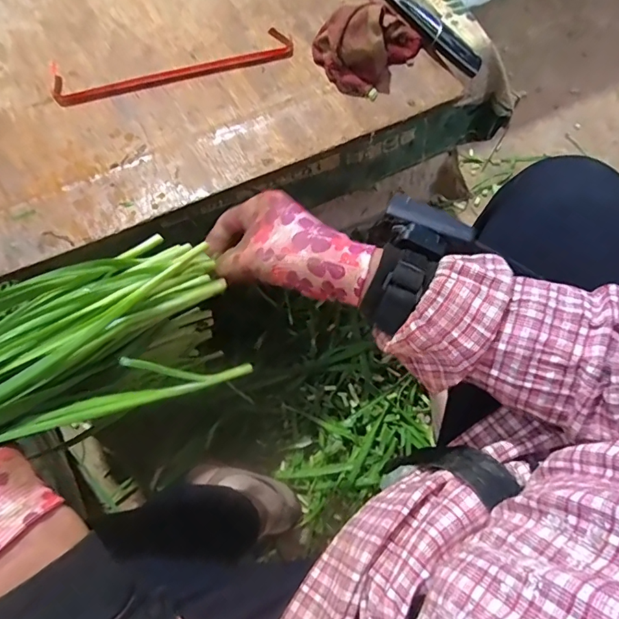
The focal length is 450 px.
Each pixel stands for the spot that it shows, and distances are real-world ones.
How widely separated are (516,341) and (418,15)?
0.41 m

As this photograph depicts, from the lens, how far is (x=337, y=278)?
0.32 meters

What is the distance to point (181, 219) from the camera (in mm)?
554

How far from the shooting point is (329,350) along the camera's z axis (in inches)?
28.40

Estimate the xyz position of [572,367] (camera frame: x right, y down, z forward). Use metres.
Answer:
(0.172, 0.038, 0.289)

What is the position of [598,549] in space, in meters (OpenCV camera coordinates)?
(0.134, 0.111, 0.207)

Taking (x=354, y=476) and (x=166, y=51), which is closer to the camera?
(x=166, y=51)

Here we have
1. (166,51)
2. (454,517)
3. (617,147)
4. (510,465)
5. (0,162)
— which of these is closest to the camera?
(454,517)

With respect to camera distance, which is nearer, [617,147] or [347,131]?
[347,131]

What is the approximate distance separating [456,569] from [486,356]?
136 millimetres

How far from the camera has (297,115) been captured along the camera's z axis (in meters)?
0.48

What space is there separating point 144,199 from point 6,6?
32.7cm

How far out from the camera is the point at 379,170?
64.1 cm

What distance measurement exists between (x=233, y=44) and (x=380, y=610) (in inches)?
22.16

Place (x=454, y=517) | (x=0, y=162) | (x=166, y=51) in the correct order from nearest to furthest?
1. (x=454, y=517)
2. (x=0, y=162)
3. (x=166, y=51)

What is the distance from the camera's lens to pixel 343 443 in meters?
0.69

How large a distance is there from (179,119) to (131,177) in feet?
0.28

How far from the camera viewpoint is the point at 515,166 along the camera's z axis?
90.5cm

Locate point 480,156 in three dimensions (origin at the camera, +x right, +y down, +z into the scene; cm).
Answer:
(36.0, -32.1, 92.9)

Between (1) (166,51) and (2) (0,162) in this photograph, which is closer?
(2) (0,162)

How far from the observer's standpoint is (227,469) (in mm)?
659

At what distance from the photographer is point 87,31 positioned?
20.42 inches

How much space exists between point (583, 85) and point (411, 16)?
2.417 ft
